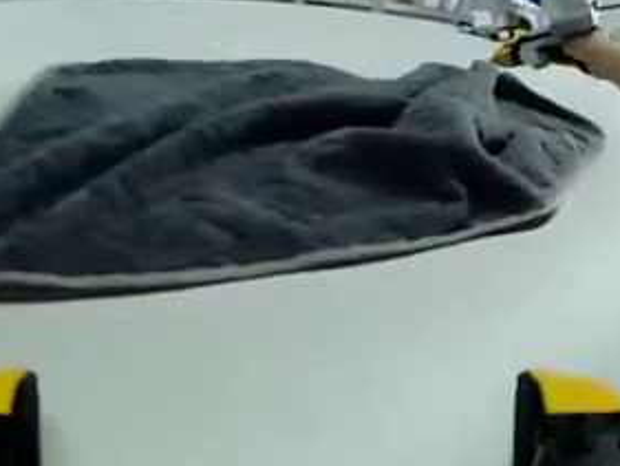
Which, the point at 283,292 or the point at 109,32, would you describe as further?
the point at 109,32

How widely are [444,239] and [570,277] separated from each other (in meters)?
0.08

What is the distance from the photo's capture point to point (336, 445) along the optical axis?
0.14m

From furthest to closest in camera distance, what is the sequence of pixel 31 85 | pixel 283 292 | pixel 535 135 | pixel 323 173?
1. pixel 535 135
2. pixel 31 85
3. pixel 323 173
4. pixel 283 292

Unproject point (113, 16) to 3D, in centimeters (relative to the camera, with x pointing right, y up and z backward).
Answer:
(-35.9, 38.2, -71.9)

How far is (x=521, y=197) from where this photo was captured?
288 millimetres

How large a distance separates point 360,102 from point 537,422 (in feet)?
0.92

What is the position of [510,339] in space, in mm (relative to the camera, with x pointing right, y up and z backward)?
(91, -51, -194)

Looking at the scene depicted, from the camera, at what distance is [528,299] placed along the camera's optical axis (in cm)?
22.1

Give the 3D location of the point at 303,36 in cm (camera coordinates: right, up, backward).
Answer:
(-1.1, 33.7, -74.8)

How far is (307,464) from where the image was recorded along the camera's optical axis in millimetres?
133

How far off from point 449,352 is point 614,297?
12.8 cm

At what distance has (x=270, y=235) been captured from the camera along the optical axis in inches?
8.72

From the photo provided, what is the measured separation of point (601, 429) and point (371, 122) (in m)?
0.29

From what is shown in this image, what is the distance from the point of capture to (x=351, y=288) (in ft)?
0.69

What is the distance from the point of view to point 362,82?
43.9 centimetres

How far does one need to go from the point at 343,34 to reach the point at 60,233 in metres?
0.79

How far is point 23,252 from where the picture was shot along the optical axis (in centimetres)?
17.2

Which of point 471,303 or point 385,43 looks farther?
point 385,43

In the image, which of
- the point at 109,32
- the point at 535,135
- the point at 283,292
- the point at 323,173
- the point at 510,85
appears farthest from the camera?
the point at 109,32

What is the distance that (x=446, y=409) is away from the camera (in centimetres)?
15.8

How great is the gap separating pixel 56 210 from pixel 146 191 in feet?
0.16

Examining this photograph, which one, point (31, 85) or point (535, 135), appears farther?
point (535, 135)
